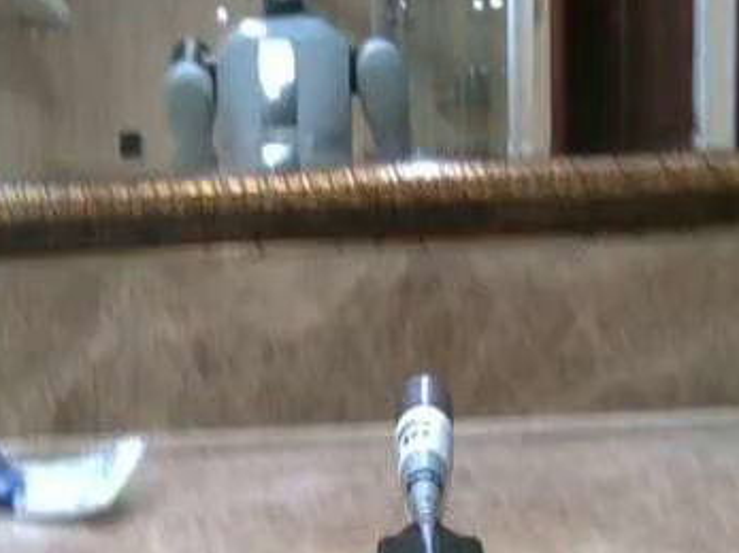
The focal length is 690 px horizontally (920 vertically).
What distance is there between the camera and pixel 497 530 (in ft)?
1.317

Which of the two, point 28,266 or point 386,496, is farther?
point 28,266

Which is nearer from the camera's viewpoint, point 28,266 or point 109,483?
point 109,483

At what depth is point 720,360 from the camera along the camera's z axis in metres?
0.627

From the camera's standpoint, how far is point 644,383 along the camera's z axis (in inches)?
24.76

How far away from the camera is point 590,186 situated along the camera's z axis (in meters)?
0.626

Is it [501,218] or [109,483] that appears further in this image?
[501,218]

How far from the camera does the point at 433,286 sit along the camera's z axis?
633 mm

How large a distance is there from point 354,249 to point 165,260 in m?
0.173

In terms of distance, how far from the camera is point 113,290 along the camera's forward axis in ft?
2.103

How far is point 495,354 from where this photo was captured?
63.1 centimetres

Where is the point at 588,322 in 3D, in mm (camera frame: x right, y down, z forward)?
(202, 32, 630)

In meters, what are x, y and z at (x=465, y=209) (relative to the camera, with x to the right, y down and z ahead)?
(0.087, -0.045, 0.629)

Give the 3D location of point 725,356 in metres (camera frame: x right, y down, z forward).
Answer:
(0.329, 0.055, 0.627)

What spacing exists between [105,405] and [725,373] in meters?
0.573

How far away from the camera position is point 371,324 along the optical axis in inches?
24.97

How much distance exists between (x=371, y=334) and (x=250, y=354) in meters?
0.112

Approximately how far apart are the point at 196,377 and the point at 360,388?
5.93 inches

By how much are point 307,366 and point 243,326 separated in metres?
0.065

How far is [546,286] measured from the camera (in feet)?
2.069

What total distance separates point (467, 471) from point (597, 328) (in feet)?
0.635
